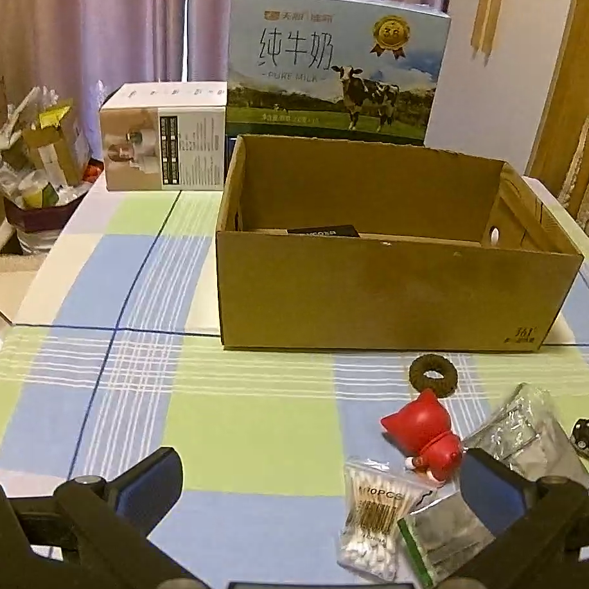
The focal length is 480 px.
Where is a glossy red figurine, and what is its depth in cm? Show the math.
Pixel: (422, 430)
Endpoints: (409, 453), (450, 421)
Size in the image = √((450 − 409)² + (453 − 421)²) = 52 px
Real size ≈ 4.1 cm
Distance = focal length × real size / size in the image = 480 × 4.1 / 52 = 37.8 cm
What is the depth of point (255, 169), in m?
0.538
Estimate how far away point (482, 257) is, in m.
0.391
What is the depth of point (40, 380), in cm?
39.4
